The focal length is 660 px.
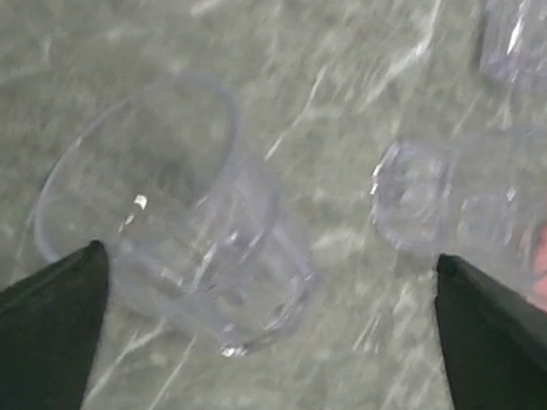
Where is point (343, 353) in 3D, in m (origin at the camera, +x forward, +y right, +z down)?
(0.382, 0.041, 0.086)

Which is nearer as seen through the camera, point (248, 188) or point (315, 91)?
point (248, 188)

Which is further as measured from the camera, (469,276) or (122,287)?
(122,287)

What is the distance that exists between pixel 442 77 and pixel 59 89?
259 millimetres

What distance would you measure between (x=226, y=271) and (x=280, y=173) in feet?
0.189

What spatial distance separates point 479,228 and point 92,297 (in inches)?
14.87

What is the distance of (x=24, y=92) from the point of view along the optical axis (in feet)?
0.803

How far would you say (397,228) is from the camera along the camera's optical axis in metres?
0.405

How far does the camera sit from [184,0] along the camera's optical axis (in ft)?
0.941

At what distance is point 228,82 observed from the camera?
0.307 metres

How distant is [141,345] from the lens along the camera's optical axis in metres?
0.290

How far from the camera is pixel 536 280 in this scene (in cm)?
53.3

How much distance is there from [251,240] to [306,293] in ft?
0.167

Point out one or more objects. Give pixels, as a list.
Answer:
- glass [181, 225]

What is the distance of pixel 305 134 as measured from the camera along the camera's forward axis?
0.345m

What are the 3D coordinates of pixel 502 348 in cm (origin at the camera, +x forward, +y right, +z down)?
(9.8, 3.4, 2.2)

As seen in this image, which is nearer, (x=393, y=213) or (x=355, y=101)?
(x=355, y=101)

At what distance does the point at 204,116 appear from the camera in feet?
0.986
